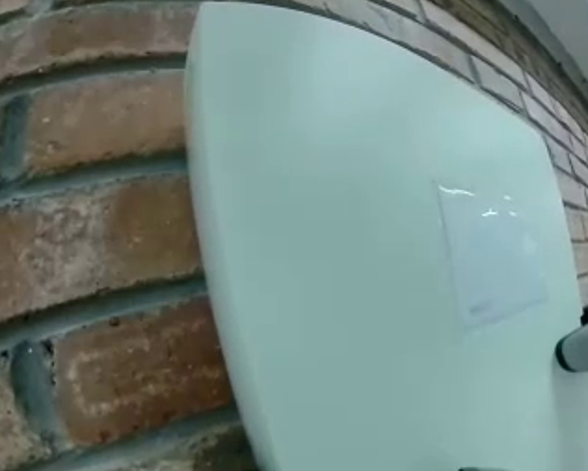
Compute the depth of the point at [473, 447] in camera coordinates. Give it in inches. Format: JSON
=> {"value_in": 2.5}
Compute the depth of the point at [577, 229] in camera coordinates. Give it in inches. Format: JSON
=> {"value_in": 12.9}
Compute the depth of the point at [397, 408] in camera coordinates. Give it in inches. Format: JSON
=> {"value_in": 2.4}
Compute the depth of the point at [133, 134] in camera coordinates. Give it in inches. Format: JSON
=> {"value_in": 5.0}
